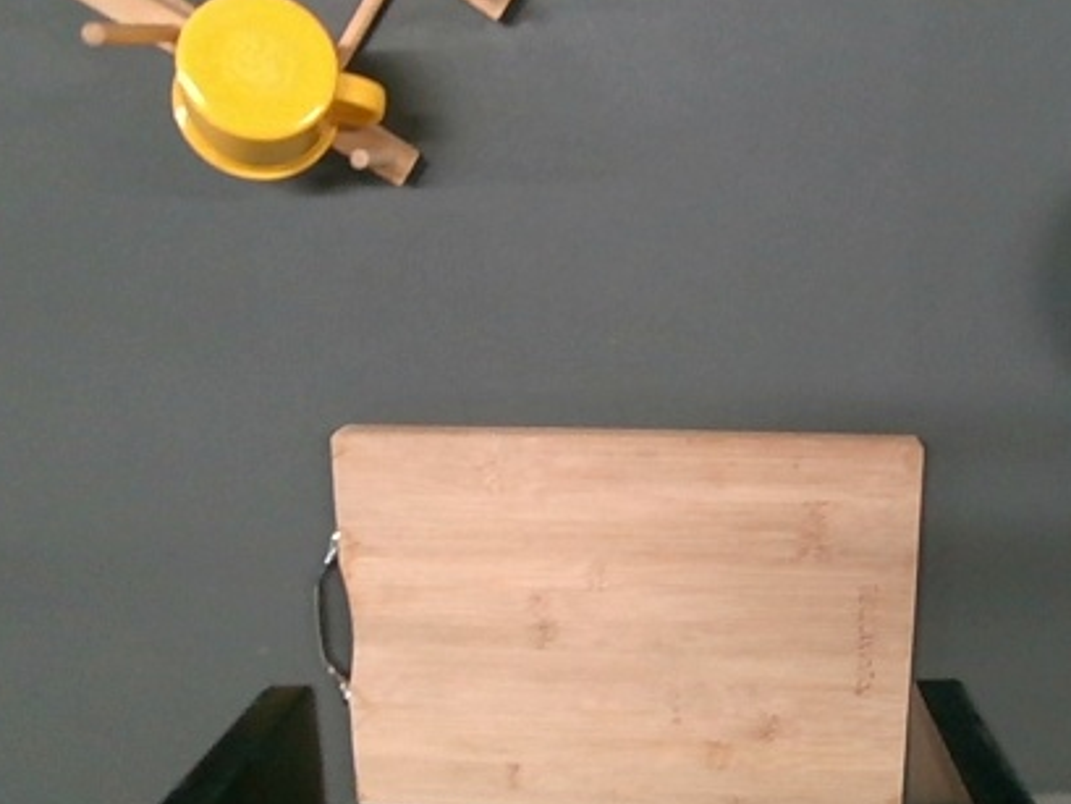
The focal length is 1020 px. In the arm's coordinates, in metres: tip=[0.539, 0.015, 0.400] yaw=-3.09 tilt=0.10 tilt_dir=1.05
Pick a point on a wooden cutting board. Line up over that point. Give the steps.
Wooden cutting board: pixel (608, 621)
Spot straight below the gripper: (705, 350)
Error right in the image ≈ -0.057 m
Error up in the image ≈ -0.157 m
Image right, in the arm's axes = (cos(yaw), sin(yaw)) = (cos(-3.09), sin(-3.09)) = (-0.999, -0.052)
Image up, in the arm's axes = (-sin(yaw), cos(yaw)) = (0.052, -0.999)
Move = error right · image right + error up · image up = -0.057 · (-0.999, -0.052) + (-0.157) · (0.052, -0.999) = (0.049, 0.160) m
Target = tip + move = (0.539, 0.015) + (0.049, 0.160) = (0.588, 0.175) m
Length of the move = √(0.049² + 0.160²) = 0.167 m
Lined up to begin with (within 0.02 m)? 0.167 ≥ 0.02, so no
